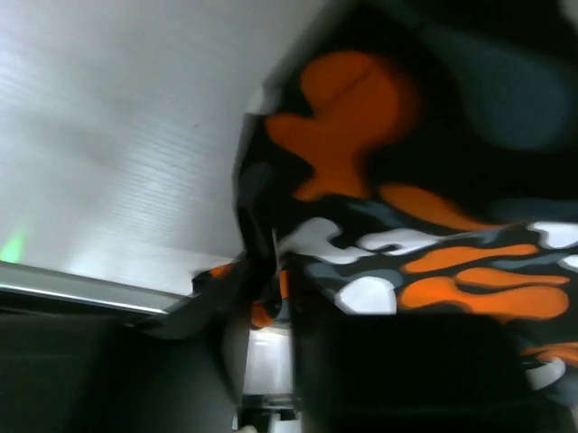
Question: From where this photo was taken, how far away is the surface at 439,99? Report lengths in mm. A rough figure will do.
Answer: 74 millimeters

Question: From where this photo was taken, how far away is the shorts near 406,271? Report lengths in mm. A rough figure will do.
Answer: 149 millimeters

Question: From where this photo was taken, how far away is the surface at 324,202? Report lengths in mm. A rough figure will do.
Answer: 110 millimeters

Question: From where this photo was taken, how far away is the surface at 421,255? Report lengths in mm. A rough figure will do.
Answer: 136 millimeters

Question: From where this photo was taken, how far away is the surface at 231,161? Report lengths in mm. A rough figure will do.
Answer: 95 millimeters

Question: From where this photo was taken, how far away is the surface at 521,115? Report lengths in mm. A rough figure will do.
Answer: 77 millimeters

